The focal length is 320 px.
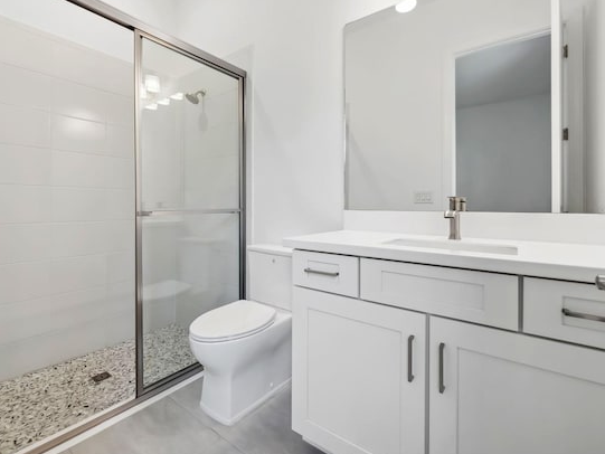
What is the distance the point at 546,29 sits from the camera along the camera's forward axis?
49.8 inches

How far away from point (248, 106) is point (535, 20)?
1.58 meters

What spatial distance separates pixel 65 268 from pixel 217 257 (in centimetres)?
99

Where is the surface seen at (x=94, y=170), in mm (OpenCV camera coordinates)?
(-1442, -393, 2143)

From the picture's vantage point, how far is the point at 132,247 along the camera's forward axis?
7.78 ft

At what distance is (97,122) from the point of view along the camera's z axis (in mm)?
2137

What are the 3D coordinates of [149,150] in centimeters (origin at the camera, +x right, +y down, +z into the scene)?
(-83, -42, 169)

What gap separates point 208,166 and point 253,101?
55 centimetres

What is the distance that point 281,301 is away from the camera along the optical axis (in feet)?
6.22

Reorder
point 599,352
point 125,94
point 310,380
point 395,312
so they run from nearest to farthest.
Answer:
point 599,352 < point 395,312 < point 310,380 < point 125,94

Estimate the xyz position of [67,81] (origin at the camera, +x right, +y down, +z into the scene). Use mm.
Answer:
(-1535, -954, 1982)

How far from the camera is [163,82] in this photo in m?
1.75

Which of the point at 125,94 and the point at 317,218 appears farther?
the point at 125,94

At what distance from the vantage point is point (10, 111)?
1745 millimetres

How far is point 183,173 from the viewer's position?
6.27 feet

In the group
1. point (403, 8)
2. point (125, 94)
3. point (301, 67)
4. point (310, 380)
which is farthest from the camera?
point (125, 94)

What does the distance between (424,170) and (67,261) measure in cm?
223

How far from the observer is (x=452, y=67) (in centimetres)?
148

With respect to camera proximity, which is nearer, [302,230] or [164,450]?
[164,450]

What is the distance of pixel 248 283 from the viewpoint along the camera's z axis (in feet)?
7.24

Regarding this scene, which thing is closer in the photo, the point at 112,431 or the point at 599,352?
the point at 599,352

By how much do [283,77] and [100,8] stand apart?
1021mm

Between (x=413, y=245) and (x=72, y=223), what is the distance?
2101 mm
